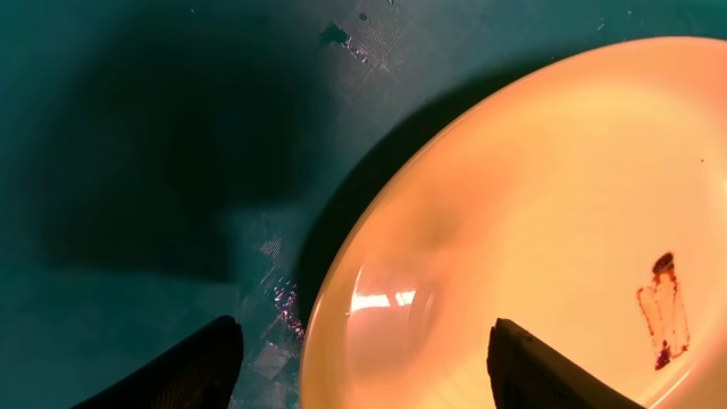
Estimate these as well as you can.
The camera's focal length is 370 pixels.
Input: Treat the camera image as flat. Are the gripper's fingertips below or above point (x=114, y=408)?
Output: Above.
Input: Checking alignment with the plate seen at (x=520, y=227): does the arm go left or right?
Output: Right.
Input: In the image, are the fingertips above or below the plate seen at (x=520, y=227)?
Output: Below.
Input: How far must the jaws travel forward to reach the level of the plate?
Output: ~1.3 inches.
